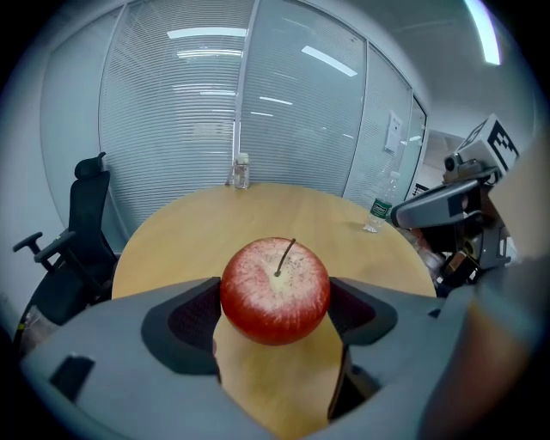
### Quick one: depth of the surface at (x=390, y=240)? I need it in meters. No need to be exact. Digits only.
0.39

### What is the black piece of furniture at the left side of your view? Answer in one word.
Chair

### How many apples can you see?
Just one

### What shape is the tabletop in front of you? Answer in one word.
Round

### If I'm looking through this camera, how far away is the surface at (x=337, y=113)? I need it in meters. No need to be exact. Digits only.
0.84

